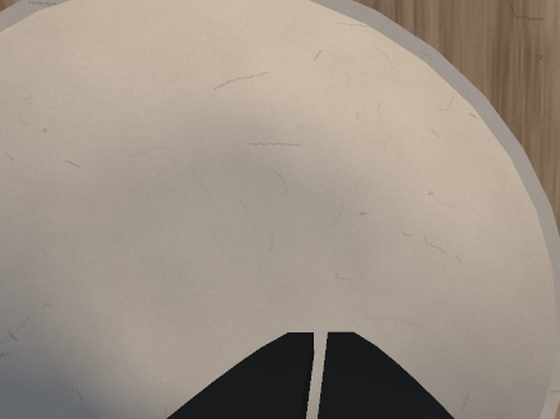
the bowl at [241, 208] forward distance from tips along the gripper's pointing direction = 1.7cm.
the spot at [514, 89] vertical misalignment, end effector frame = 5.4cm up.
the spot at [514, 89] distance along gripper axis = 2.1cm.
Gripper-view vertical move to the bowl = Up.
fingertip-to-bowl lateral offset = 1.9cm left.
the spot at [514, 89] lateral offset from the jaws = 4.5cm right.
